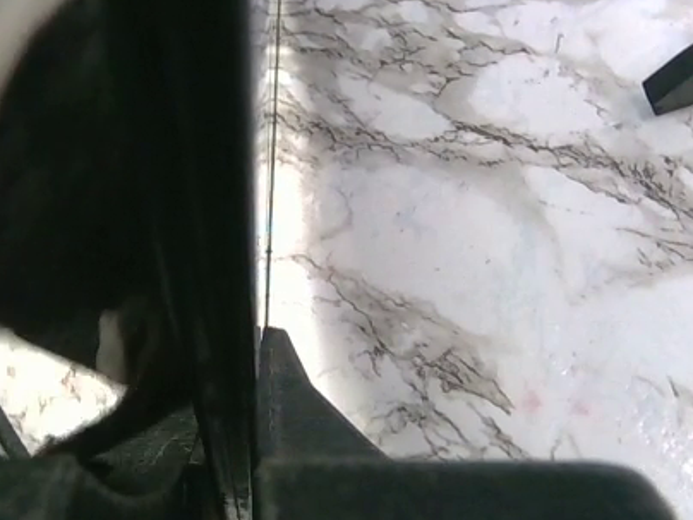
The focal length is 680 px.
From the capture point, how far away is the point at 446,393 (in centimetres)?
31.5

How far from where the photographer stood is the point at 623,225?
31.1 centimetres

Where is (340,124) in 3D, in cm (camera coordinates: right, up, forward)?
(-0.4, 7.6, 38.1)

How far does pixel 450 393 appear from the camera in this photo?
0.314m

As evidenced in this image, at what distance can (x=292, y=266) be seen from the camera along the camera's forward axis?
0.363 metres

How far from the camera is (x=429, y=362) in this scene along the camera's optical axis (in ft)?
1.055

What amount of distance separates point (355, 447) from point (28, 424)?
374 millimetres

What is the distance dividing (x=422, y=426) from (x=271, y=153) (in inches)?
6.97

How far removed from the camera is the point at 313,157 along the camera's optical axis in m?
0.381

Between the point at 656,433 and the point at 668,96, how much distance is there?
0.469ft

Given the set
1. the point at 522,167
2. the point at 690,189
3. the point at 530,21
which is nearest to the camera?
the point at 690,189

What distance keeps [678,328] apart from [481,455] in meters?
0.097

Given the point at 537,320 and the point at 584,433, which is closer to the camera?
the point at 584,433

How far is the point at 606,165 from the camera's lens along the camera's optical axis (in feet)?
1.057

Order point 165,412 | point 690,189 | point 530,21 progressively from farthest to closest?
point 530,21 > point 690,189 > point 165,412

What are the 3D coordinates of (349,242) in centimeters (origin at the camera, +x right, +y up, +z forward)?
(0.1, 0.9, 35.6)

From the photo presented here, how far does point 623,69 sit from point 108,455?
322mm

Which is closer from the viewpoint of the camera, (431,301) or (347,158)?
(431,301)

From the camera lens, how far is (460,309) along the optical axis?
0.325m

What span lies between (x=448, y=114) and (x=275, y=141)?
101 millimetres

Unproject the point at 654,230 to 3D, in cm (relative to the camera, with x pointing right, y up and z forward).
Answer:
(13.3, 1.3, 30.6)

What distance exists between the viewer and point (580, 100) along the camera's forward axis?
1.103 ft

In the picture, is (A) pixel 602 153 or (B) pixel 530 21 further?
(B) pixel 530 21
